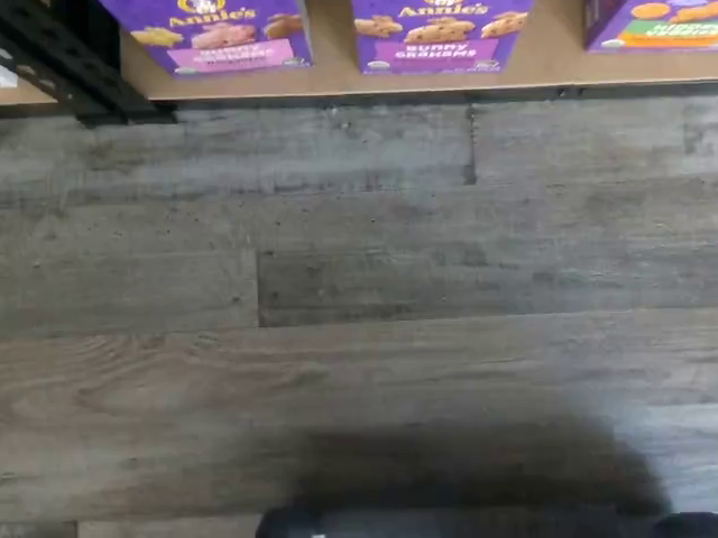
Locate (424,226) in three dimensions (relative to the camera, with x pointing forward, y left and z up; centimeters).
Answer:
(72.6, -6.0, 5.8)

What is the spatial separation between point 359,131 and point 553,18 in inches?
8.81

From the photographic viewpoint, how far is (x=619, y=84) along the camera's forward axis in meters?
0.68

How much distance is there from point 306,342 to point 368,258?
0.367 feet

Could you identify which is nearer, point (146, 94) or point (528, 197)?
point (146, 94)

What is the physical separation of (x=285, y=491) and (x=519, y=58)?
1.645 feet

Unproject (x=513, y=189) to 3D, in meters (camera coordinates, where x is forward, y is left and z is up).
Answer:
(0.725, -0.155, 0.098)

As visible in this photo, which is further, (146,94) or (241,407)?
(241,407)

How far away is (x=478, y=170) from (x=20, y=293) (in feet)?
1.68

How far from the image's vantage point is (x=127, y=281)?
73.4 cm

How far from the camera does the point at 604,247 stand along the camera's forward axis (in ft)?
2.36

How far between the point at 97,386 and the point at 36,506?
5.59 inches

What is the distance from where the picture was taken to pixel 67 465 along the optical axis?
0.73m

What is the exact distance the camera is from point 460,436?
0.71 meters

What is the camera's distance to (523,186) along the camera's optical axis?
0.72 meters

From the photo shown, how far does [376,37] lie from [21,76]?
1.033 ft

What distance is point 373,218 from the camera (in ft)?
2.39

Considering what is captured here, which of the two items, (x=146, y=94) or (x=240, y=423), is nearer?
(x=146, y=94)

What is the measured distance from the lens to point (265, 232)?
2.401 ft

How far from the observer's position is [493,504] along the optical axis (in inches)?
27.88

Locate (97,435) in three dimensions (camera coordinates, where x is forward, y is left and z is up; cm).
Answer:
(72.7, 29.0, -16.4)
